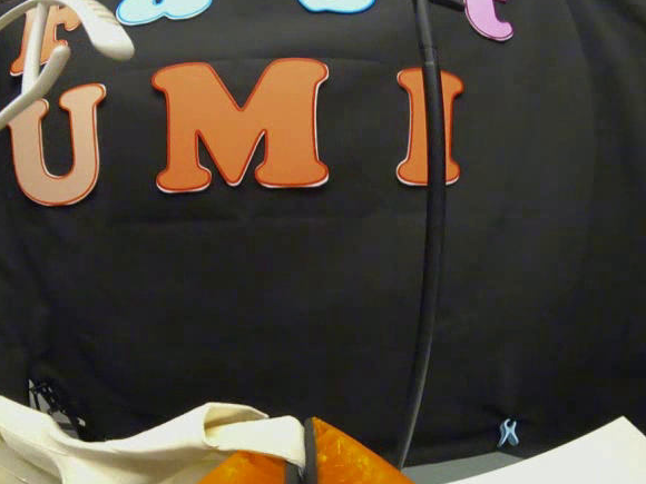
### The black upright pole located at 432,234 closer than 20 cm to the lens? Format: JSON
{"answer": false}

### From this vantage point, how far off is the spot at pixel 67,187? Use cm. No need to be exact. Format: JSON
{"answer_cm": 69}

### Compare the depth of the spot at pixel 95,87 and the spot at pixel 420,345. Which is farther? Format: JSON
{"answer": "spot at pixel 95,87"}

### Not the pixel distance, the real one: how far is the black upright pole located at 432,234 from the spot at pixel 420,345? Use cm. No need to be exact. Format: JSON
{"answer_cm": 16}

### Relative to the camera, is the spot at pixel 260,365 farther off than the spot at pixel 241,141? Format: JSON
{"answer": true}

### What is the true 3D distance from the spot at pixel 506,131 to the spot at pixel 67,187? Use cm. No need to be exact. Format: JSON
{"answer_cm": 111}

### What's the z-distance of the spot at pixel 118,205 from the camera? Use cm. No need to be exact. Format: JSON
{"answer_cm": 71}

